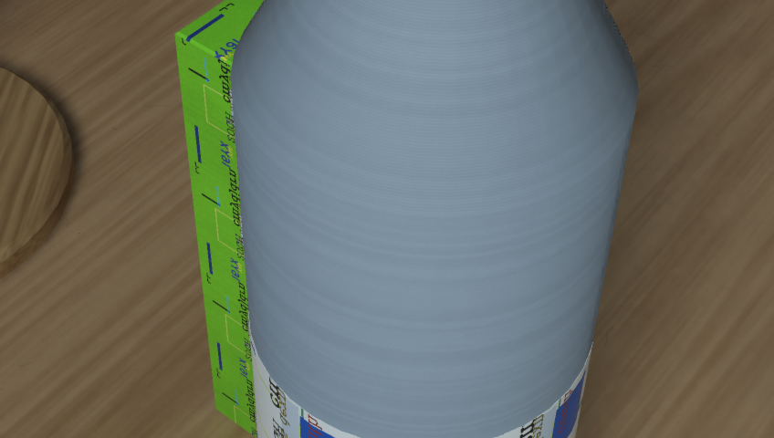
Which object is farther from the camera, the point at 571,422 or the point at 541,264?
the point at 571,422

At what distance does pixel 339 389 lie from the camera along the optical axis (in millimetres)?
332

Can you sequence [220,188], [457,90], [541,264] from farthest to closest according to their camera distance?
1. [220,188]
2. [541,264]
3. [457,90]

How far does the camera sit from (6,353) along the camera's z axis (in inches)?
21.87

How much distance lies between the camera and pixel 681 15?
709mm

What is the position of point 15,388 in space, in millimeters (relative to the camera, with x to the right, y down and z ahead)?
(-138, 63, 544)

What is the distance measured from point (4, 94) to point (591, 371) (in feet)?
0.93

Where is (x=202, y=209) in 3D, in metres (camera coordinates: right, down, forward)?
(-0.058, -0.003, 0.460)

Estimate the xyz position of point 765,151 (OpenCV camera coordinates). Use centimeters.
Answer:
(16.7, -3.0, 64.2)

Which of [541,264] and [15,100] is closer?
[541,264]

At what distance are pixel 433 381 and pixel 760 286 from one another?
0.979 feet

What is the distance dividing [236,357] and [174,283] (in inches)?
3.49

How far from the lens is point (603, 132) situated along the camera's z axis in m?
0.30

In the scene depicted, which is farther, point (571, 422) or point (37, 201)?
point (37, 201)

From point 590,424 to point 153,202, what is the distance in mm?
206

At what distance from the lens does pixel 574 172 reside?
292mm

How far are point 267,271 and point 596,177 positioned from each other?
77 mm

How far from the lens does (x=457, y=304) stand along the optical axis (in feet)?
1.00

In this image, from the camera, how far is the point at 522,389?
1.097ft

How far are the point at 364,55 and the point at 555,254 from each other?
6.1cm

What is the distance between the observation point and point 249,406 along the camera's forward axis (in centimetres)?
51.8

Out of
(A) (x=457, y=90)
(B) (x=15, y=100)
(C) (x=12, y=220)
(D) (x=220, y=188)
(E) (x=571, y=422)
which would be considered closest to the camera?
(A) (x=457, y=90)

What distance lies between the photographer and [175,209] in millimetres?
611
